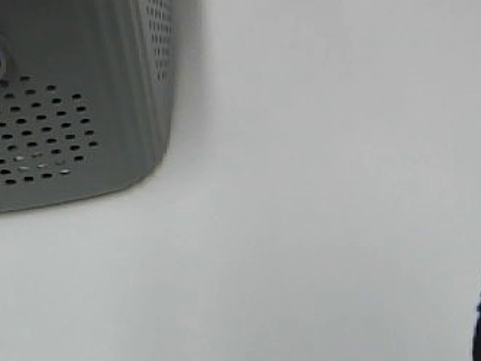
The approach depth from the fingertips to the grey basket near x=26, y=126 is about 245 mm.
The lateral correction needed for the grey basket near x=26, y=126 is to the left.
